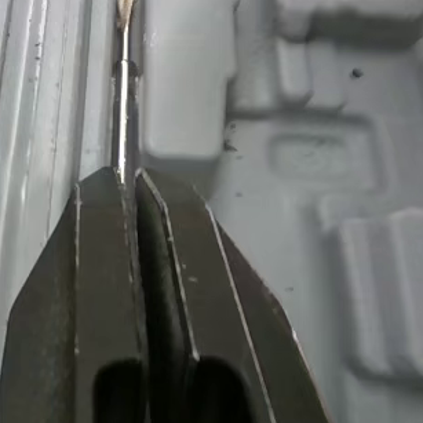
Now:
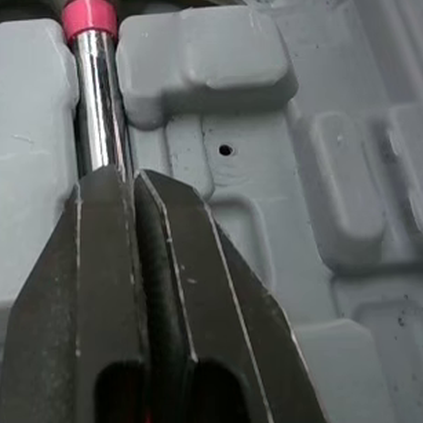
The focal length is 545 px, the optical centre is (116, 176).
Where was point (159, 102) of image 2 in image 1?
[310, 18]
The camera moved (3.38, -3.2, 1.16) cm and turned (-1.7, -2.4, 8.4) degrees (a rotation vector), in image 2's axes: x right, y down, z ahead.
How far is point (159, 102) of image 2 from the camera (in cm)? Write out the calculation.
Same point in image 1: (310, 18)
Lens distortion: small
Without the rotation = (310, 18) rotated by (1.7, 2.4, -8.4) degrees = (311, -31)
Shift in x = 311 - 159 = 152 px
Pixels from centre = 311 - 116 = 195 px
Depth = (focal length * move right - pixels from centre * move ahead) / shift = (545 * 3.38 - 195 * 1.16) / 152 = (1842.1 - 226.2) / 152 = 1615.9 / 152 = 10.6 cm
